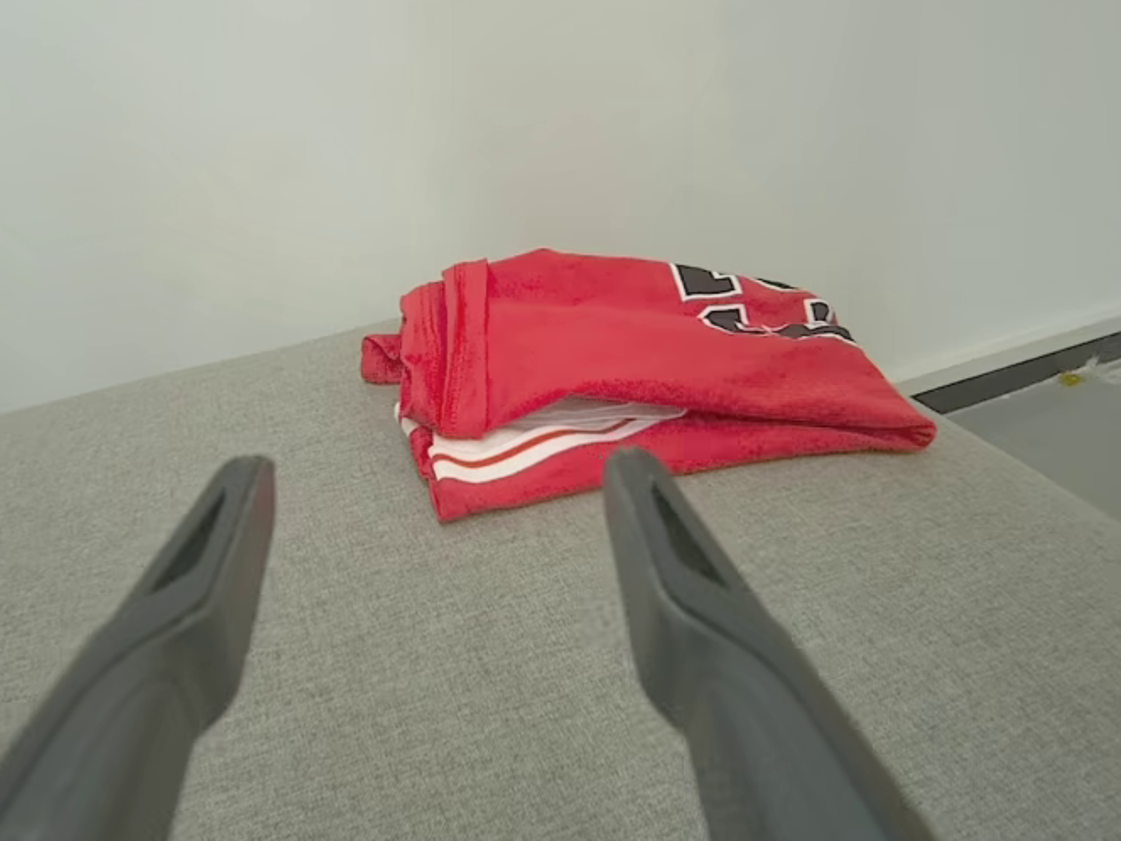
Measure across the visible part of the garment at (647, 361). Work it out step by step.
Real size ≈ 20.0 cm
Opposite edges: (398, 399), (847, 332)
Apparent size = √((847 − 398)² + (399 − 332)²) = 454 px
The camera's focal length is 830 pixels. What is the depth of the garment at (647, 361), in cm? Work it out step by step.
Distance from the camera = focal length × real size / apparent size = 830 × 20.0 / 454 = 36.6 cm
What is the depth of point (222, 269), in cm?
62.4
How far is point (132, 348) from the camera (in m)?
0.631
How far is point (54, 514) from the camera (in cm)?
33.2
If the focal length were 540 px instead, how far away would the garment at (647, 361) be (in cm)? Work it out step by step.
Distance from the camera = focal length × real size / apparent size = 540 × 20.0 / 454 = 23.8 cm
